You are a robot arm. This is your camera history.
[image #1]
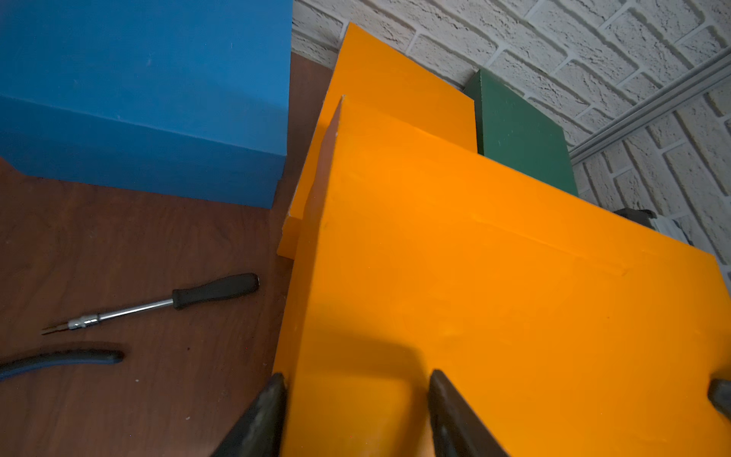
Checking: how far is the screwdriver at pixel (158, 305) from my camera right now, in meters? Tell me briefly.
Maybe 0.266 meters.

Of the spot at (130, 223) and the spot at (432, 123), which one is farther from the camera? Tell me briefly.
The spot at (432, 123).

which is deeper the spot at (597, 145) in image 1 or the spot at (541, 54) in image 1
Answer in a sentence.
The farther one is the spot at (597, 145) in image 1.

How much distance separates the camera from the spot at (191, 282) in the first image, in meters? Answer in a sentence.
That's 0.290 meters.

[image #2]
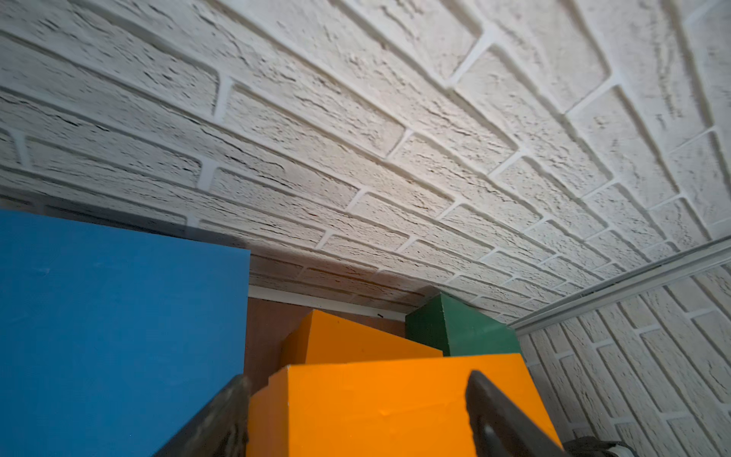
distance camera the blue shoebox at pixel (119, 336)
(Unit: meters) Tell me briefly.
Depth: 0.230 meters.

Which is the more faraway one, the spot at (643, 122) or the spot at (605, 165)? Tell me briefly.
Probably the spot at (605, 165).

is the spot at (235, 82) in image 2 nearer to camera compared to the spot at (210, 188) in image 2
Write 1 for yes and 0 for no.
1

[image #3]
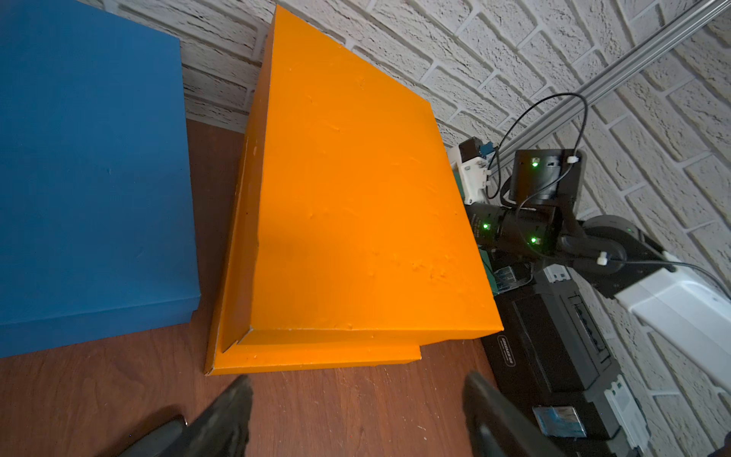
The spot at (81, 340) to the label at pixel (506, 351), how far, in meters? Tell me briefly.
Best guess: 0.666 meters.

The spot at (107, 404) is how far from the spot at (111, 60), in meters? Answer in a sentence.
The distance is about 0.338 meters.

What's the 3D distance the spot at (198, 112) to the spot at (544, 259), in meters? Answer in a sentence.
I get 0.594 meters.

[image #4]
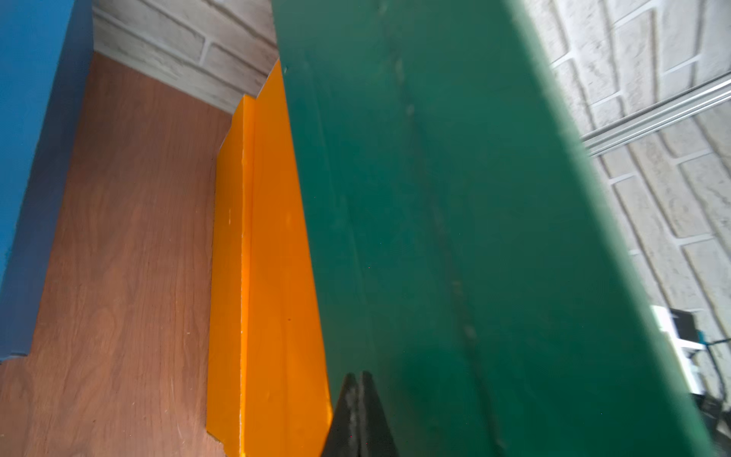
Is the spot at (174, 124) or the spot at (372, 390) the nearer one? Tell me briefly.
Going with the spot at (372, 390).

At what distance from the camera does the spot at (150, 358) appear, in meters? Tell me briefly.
Somewhere near 0.263 meters.

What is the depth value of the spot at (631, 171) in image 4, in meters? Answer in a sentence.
It's roughly 0.552 meters from the lens.

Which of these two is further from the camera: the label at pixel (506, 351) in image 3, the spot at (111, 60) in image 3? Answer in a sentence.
The label at pixel (506, 351) in image 3 is the farther one.

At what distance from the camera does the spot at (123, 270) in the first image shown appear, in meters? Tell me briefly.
Maybe 0.270 meters.

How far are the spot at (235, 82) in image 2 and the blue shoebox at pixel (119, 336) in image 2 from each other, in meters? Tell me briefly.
Around 0.236 meters.

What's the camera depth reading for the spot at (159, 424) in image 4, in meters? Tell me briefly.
Around 0.253 meters.

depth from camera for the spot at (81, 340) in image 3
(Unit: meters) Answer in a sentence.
The spot at (81, 340) in image 3 sits about 0.254 meters away.

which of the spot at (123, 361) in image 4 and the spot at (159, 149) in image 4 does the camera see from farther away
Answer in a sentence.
The spot at (159, 149) in image 4 is farther.

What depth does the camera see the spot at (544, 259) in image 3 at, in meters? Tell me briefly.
0.330 meters from the camera.

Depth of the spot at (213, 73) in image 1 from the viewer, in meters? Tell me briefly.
Roughly 0.255 meters.

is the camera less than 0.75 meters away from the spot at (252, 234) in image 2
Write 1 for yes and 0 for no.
1

